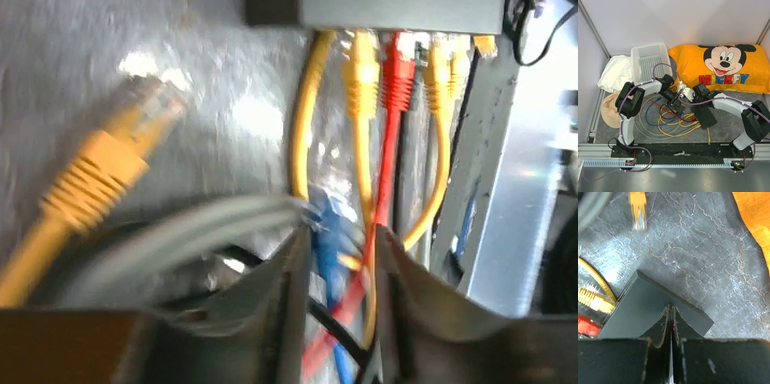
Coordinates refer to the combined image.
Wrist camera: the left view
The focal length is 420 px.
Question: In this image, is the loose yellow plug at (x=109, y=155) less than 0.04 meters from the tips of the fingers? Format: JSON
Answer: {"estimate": false}

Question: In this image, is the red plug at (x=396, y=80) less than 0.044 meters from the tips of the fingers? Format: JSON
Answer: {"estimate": false}

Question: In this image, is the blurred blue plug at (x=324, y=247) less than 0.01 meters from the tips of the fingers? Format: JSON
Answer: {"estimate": false}

